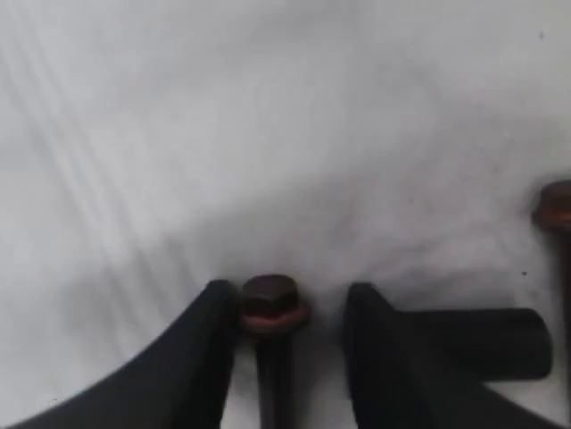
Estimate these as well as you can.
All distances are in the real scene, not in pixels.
Q1. What distance is there between point column 47, row 56 and point column 95, row 136? A rough figure will do. Say it as you would aloud.
A1. One inch.

Q2. What's the spatial distance between point column 426, row 33 and point column 187, row 300? A rough figure will do. Say it as you would aloud.
A2. Four inches.

Q3. What depth would a depth sensor at the camera report for point column 47, row 56? A rough figure will do. Say it as you would aloud.
A3. Four inches.

Q4. Taking 8 inches as the threshold, is point column 290, row 106 beyond it from the camera?
A4. No.

Q5. In this picture, how far from the camera is point column 302, row 125? A rough figure will do. Say it as you would aloud.
A5. Four inches.

Q6. Compute the depth of point column 426, row 33 in camera coordinates. A rough figure will do. Say it as you would aloud.
A6. Four inches.

Q7. From where this photo was taken, how far away is point column 187, row 300? A rough figure will do. Say it as you would aloud.
A7. Five inches.

